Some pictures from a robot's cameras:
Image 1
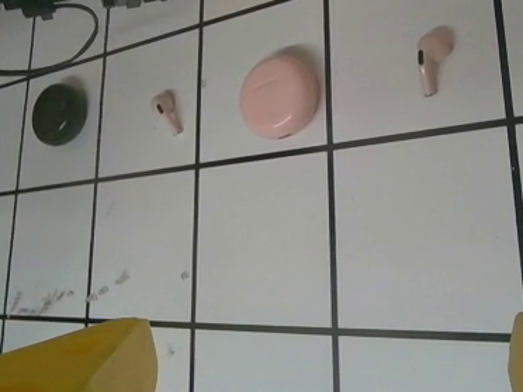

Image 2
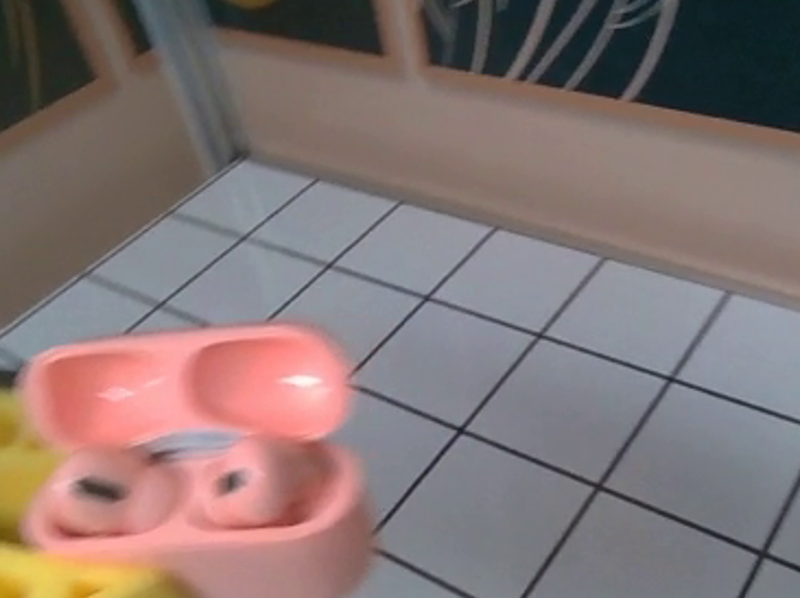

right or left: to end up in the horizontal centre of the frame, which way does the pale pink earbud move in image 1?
left
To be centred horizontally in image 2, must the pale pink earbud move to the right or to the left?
right
